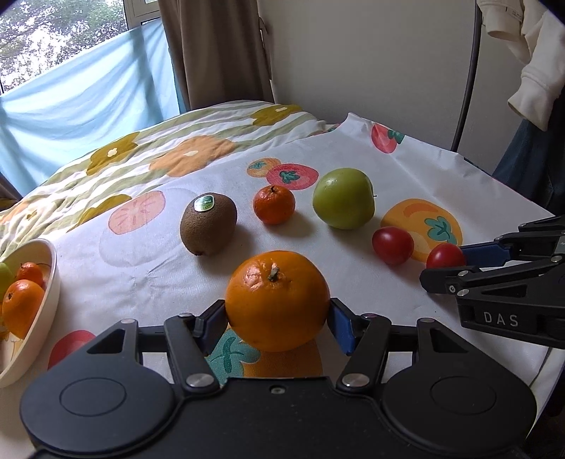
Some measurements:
the camera and point [465, 384] less than 1 in apart? Write 1 for yes and 0 for no.
0
Looking at this photo, what's the depth of point [450, 146], in inches? A rough figure will do.
about 24 in
Looking at this photo, what's the depth of point [462, 263], in inches? A rough figure will do.
about 6 in
